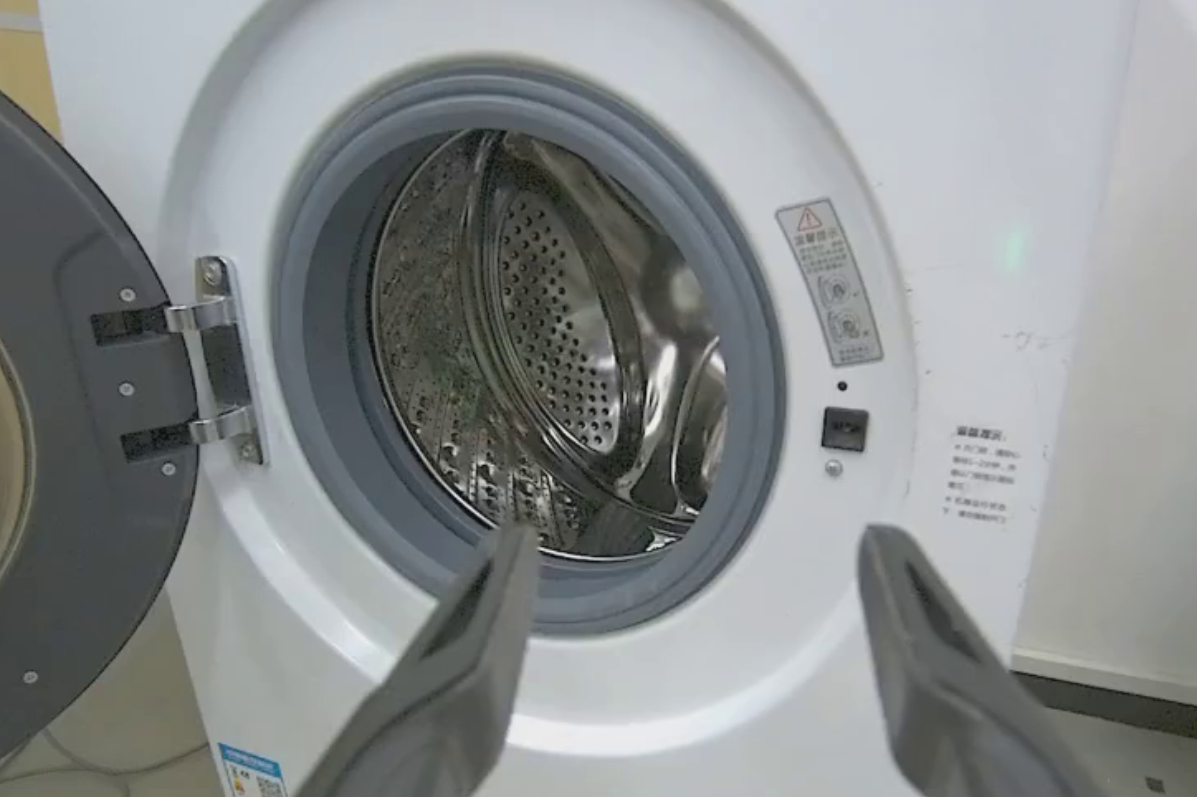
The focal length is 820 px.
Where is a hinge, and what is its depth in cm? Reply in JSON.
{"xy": [204, 318], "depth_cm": 51.0}
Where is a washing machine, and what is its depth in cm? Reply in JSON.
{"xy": [557, 224], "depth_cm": 83.0}
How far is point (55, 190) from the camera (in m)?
0.43
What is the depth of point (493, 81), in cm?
41.1
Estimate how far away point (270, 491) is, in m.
0.57
